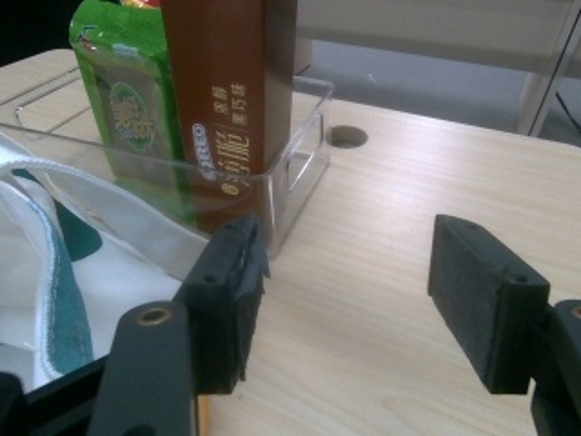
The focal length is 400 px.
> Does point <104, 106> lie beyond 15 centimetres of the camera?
yes
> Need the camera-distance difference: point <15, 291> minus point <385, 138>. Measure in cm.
approx. -15.0 centimetres
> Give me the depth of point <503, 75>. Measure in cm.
approx. 212.7 centimetres
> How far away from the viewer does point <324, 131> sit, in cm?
approx. 36.6 centimetres
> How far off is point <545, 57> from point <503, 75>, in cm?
approx. 91.2 centimetres
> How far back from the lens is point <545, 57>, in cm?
approx. 130.4 centimetres
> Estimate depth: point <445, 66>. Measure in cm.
approx. 222.8 centimetres
